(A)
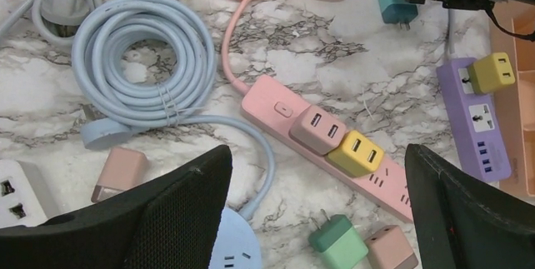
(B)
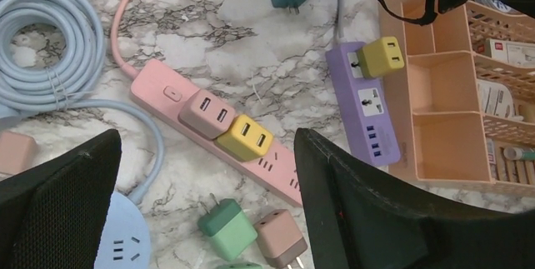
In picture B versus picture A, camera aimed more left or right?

right

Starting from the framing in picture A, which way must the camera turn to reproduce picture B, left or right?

right

